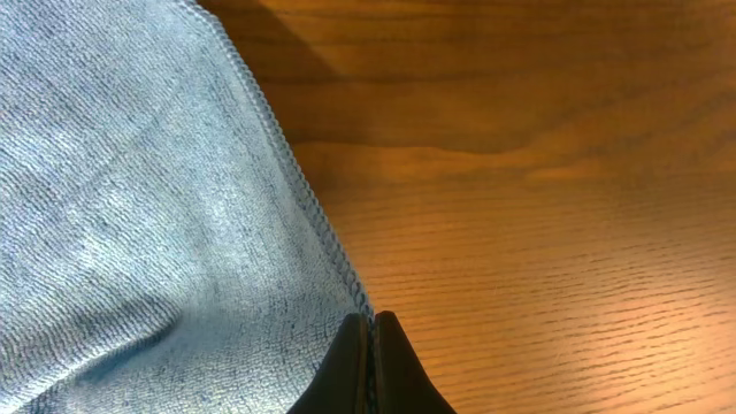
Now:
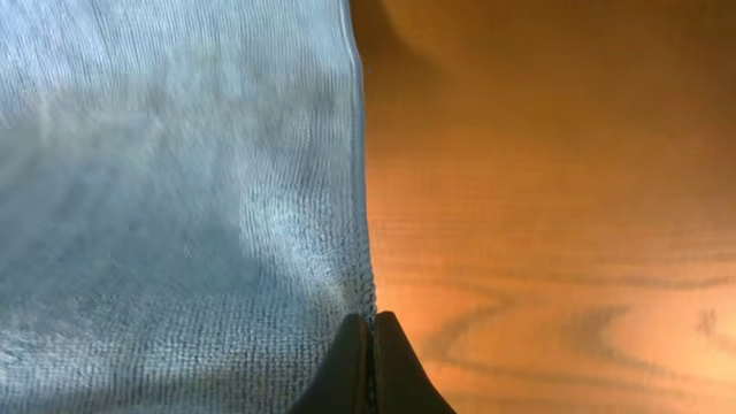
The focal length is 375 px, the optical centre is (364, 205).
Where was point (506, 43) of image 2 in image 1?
[446, 242]
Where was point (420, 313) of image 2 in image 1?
out of view
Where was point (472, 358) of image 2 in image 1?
out of view
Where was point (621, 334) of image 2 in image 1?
out of view
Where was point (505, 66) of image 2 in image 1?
[446, 264]
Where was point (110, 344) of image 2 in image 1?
out of view
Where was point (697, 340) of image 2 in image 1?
out of view
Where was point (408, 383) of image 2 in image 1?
on the gripper
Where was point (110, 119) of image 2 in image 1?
out of view
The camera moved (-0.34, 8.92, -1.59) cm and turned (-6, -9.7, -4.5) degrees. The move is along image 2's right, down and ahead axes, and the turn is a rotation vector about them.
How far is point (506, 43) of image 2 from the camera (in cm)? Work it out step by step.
Same point in image 1: (446, 242)
Lens distortion: small
With the camera's turn undone = (446, 242) rotated by (6, 9.7, 4.5) degrees = (513, 213)
Disparity in y = 213 - 43 = 170 px
Pixels from centre = 213 - 205 = 8 px
Depth = (focal length * move down - pixels from centre * move ahead) / disparity = (375 * 8.92 - 8 * (-1.59)) / 170 = (3345 - (-12.72)) / 170 = 3357.72 / 170 = 19.8 cm
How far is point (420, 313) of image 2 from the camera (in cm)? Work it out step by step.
Same point in image 1: out of view, so can't triangulate
Depth ~ 22.8 cm
